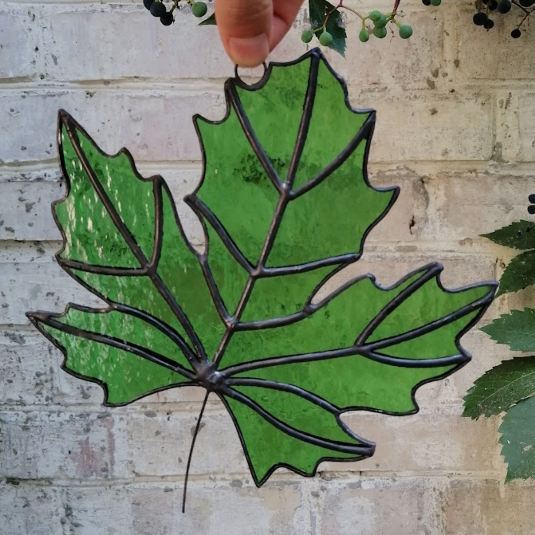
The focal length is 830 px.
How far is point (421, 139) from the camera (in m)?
0.43
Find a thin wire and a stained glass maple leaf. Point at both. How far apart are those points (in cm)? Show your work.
Thin wire: pixel (191, 451), depth ≈ 34.6 cm
Stained glass maple leaf: pixel (253, 277), depth ≈ 32.0 cm
Offset across the image ≈ 7.7 cm
Depth offset = 34.6 - 32.0 = 2.6 cm
Distance = √(offset across the image² + depth offset²) = √(7.7² + 2.6²) = 8.1 cm
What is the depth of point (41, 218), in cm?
43.4
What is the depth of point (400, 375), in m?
0.33
